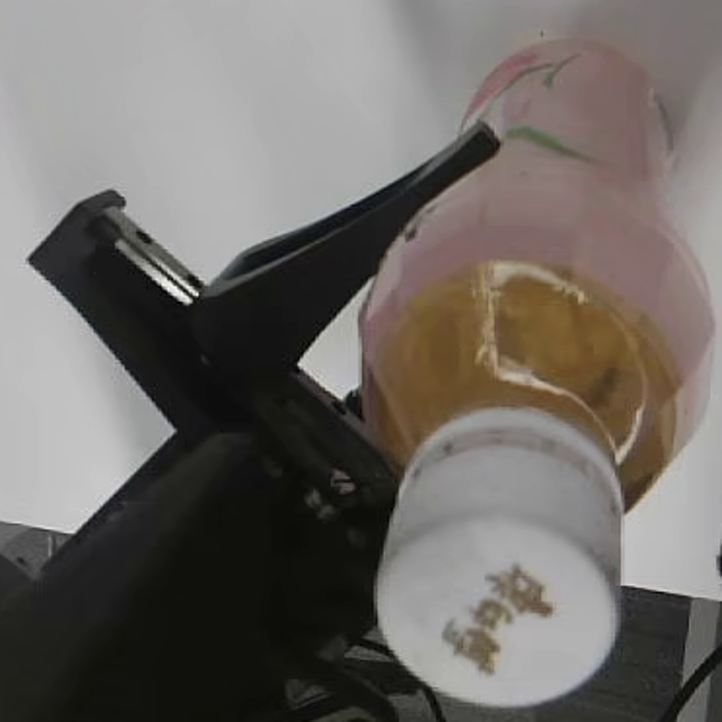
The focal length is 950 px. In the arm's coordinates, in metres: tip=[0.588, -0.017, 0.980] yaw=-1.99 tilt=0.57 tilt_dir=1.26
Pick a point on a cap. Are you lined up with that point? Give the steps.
Cap: pixel (501, 555)
Spot straight below the gripper: (495, 501)
Offset right in the picture ≈ 0.003 m
Offset up in the picture ≈ -0.003 m
Picture right, in the arm's axes = (cos(yaw), sin(yaw)) = (cos(-1.99), sin(-1.99)) = (-0.407, -0.913)
Picture up, in the arm's axes = (-sin(yaw), cos(yaw)) = (0.913, -0.407)
Move = offset right × picture right + offset up × picture up = 0.003 × (-0.407, -0.913) + (-0.003) × (0.913, -0.407) = (-0.004, -0.002) m
New position = tip + move = (0.588, -0.017) + (-0.004, -0.002) = (0.584, -0.019) m
Distance to move = √((-0.004)² + (-0.002)²) = 0.004 m
Lined up (within 0.02 m)? 0.004 < 0.02, so yes
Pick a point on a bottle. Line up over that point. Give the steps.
Bottle: pixel (559, 300)
Spot straight below the gripper: (495, 501)
Offset right in the picture ≈ -0.010 m, ignoring height (the point only appears right of the landing spot because of the viewpoint)
Offset up in the picture ≈ 0.011 m
Picture right, in the arm's axes = (cos(yaw), sin(yaw)) = (cos(-1.99), sin(-1.99)) = (-0.407, -0.913)
Picture up, in the arm's axes = (-sin(yaw), cos(yaw)) = (0.913, -0.407)
Move = offset right × picture right + offset up × picture up = -0.010 × (-0.407, -0.913) + 0.011 × (0.913, -0.407) = (0.014, 0.005) m
New position = tip + move = (0.588, -0.017) + (0.014, 0.005) = (0.602, -0.012) m
Distance to move = √(0.014² + 0.005²) = 0.015 m
Lined up before the move (within 0.02 m)? 0.015 < 0.02, so yes
